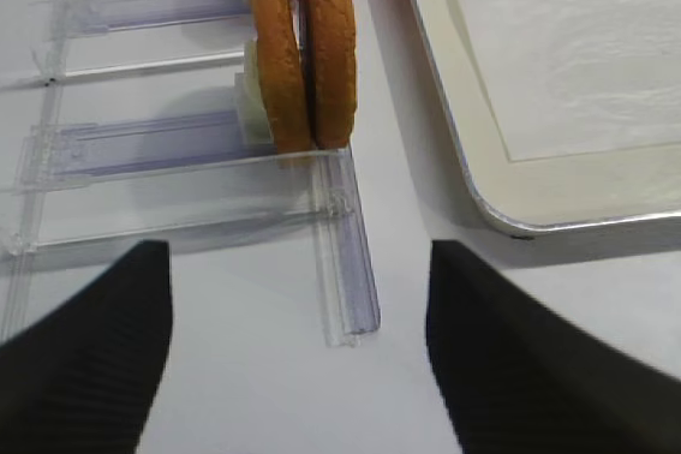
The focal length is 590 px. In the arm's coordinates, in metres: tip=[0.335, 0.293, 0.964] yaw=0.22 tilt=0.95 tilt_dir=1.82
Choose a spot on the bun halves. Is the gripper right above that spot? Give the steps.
Bun halves: pixel (332, 53)
Spot straight below the gripper: (316, 415)
Offset right in the image ≈ 0.012 m
Offset up in the image ≈ 0.125 m
Image right, in the arm's axes = (cos(yaw), sin(yaw)) = (cos(0.22), sin(0.22)) = (0.976, 0.218)
Image up, in the arm's axes = (-sin(yaw), cos(yaw)) = (-0.218, 0.976)
Move = offset right * image right + offset up * image up = 0.012 * (0.976, 0.218) + 0.125 * (-0.218, 0.976) = (-0.016, 0.125) m
Target = tip + move = (0.335, 0.293) + (-0.016, 0.125) = (0.319, 0.418) m
Length of the move = sqrt((-0.016)^2 + 0.125^2) = 0.126 m
Lined up (within 0.02 m)? 0.126 >= 0.02, so no
